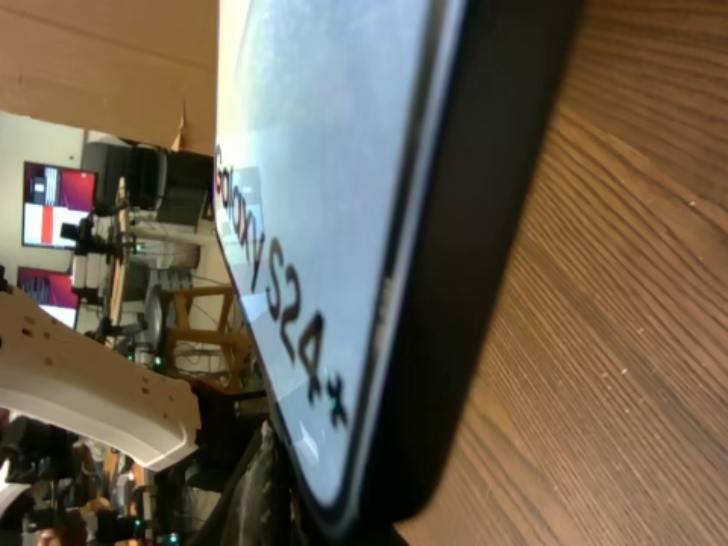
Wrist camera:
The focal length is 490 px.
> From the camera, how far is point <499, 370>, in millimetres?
335 millimetres.
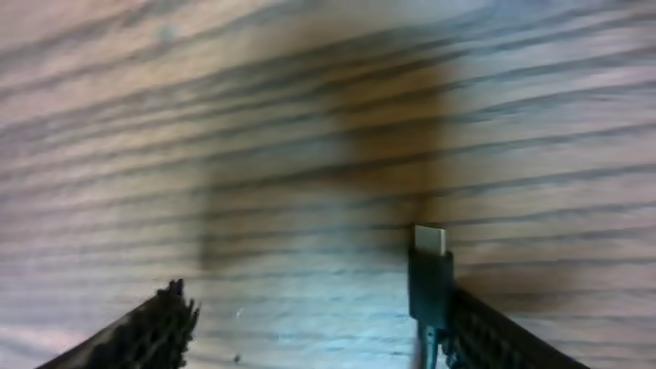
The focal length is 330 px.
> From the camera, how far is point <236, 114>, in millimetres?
94 millimetres.
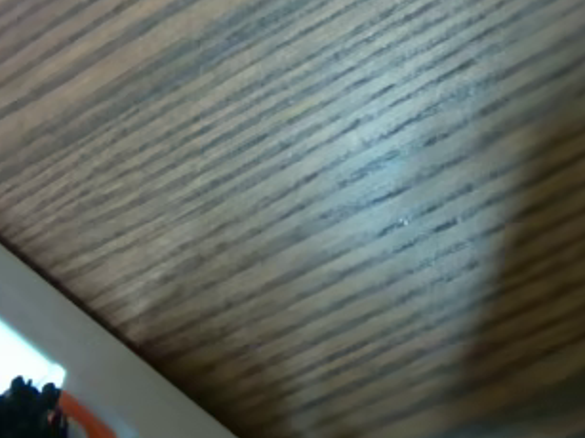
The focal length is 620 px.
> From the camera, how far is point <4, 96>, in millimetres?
135 millimetres.
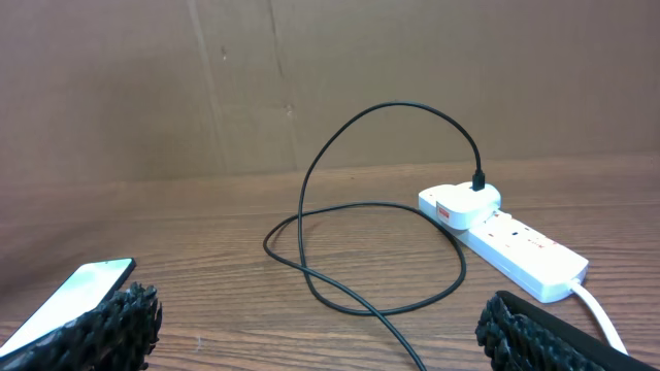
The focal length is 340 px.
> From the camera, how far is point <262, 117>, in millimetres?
630 millimetres.
